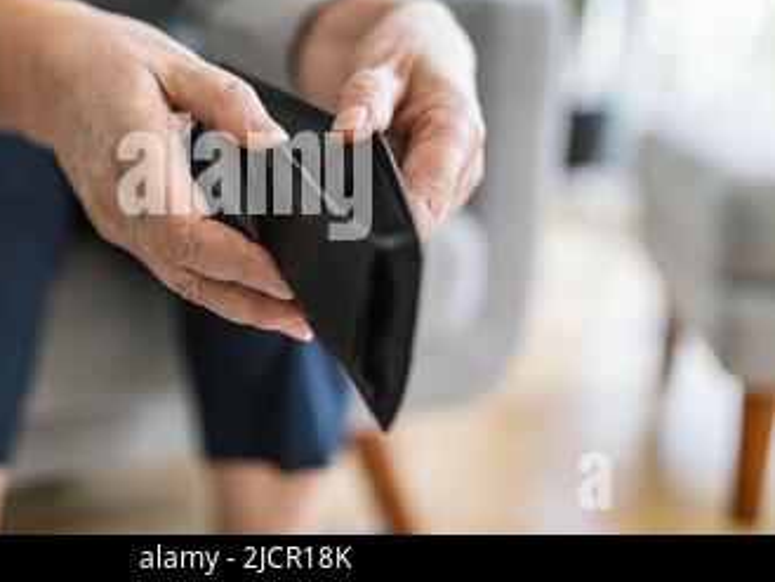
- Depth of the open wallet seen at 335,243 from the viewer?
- Around 59.9 centimetres.
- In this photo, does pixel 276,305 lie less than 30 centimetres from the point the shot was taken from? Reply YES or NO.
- NO.
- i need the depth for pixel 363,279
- Around 59.1 centimetres.
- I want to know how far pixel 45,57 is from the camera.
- Around 72.8 centimetres.
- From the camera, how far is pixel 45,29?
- Around 73.7 centimetres.
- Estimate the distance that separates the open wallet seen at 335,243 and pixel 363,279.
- Around 1.8 centimetres.
